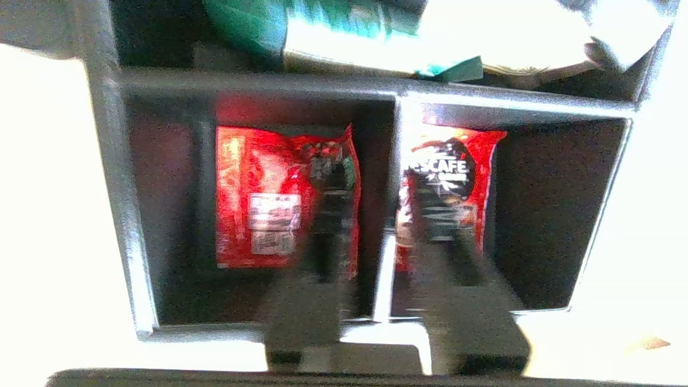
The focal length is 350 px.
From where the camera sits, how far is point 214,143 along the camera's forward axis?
0.18 m

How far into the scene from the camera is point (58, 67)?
148mm

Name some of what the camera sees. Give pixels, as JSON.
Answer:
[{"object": "green-and-white packet", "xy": [344, 33]}]

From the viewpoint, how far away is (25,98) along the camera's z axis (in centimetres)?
14.7

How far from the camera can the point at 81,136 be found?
6.01 inches

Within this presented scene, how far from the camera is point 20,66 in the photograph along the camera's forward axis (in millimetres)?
145
